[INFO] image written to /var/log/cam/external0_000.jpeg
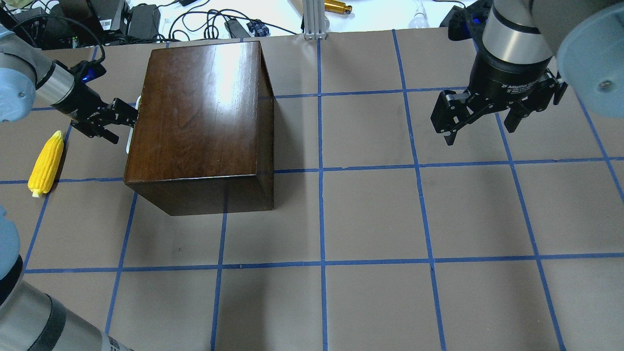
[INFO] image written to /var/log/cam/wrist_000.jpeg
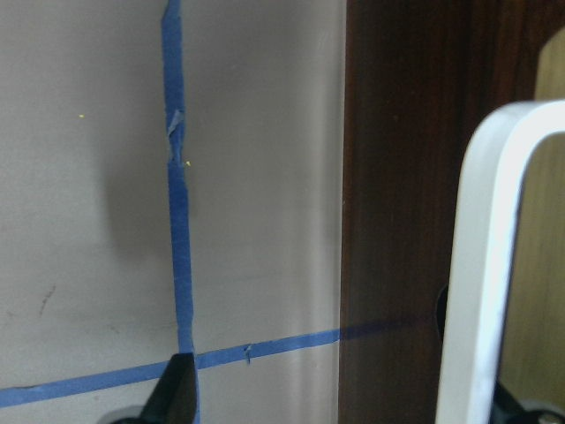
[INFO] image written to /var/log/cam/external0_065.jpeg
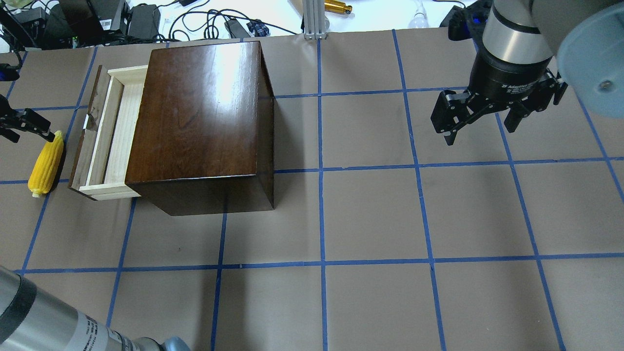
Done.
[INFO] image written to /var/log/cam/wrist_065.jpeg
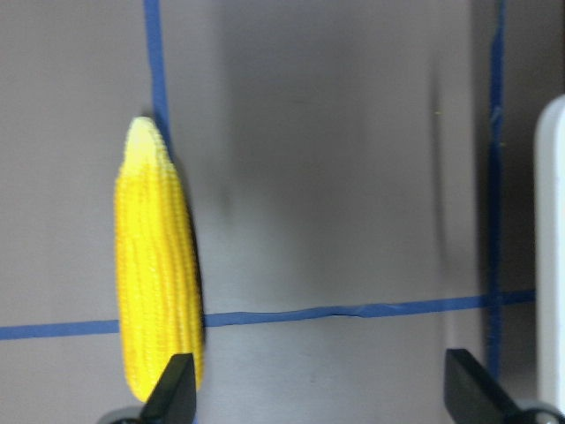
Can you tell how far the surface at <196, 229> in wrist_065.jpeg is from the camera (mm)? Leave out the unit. 299
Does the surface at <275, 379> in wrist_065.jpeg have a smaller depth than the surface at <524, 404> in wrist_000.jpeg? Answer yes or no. no
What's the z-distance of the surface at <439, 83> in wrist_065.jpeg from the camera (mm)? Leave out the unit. 300
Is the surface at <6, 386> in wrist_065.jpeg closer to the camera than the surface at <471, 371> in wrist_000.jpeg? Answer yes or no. no
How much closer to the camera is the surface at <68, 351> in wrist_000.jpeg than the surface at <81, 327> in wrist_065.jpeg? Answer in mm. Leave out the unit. 76
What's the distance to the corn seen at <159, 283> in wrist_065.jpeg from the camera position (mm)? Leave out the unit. 261
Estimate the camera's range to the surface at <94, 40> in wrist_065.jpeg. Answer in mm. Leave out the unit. 276
